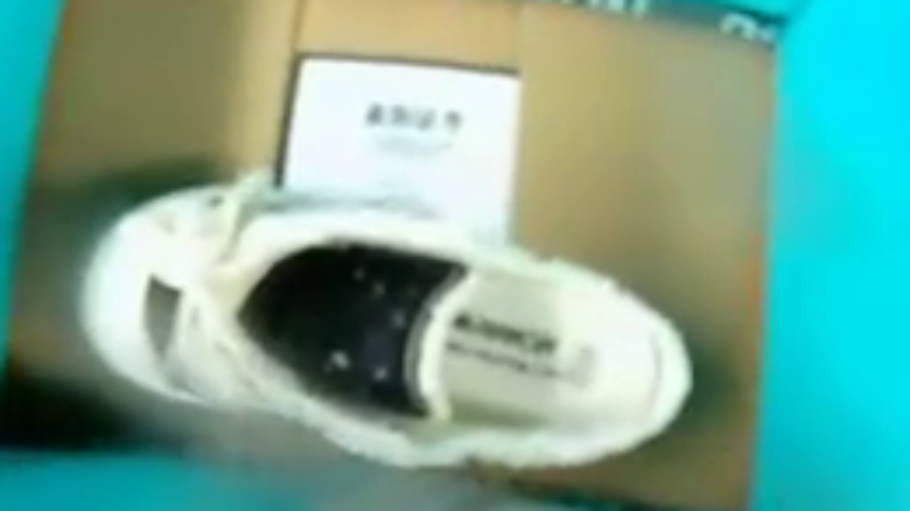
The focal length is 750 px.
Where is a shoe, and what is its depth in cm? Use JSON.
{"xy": [421, 341], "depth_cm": 28.3}
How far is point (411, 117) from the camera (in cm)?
34.5
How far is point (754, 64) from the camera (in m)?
0.34
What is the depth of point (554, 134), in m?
0.34
